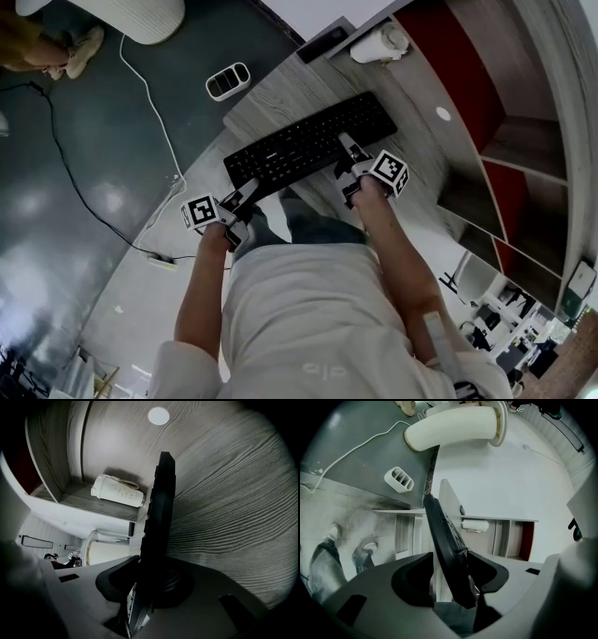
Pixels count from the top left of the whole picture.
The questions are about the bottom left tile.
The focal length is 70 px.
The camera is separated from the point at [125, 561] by 8 cm.
